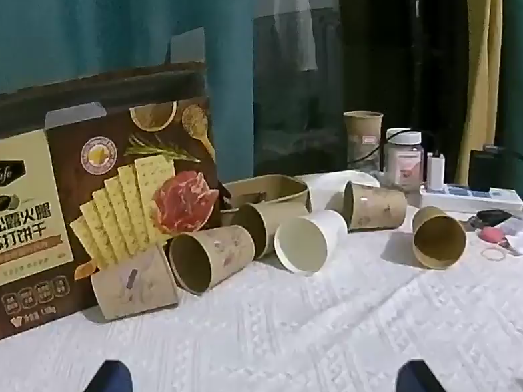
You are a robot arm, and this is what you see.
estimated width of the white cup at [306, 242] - 6.9cm
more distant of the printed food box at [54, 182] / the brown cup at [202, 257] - The brown cup
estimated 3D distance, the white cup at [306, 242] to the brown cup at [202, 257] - 12.6cm
